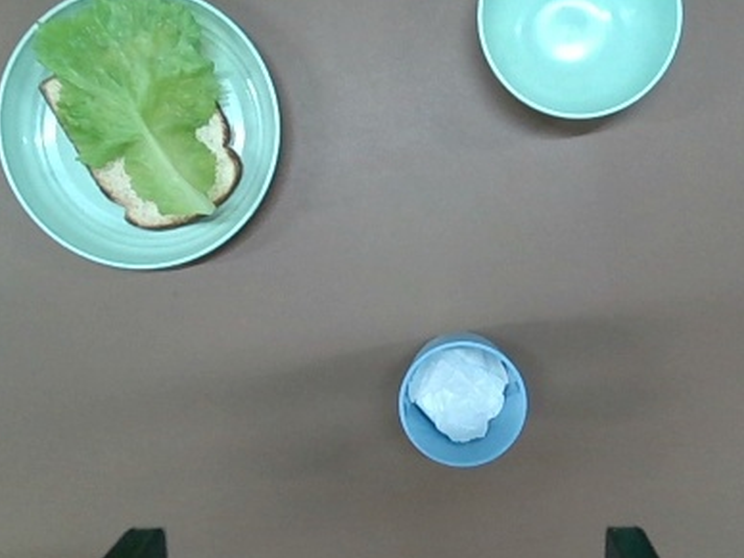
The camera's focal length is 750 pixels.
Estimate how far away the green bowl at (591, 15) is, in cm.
50.6
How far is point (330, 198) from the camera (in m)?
0.550
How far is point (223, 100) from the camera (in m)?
0.536
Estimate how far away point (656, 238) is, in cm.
55.5
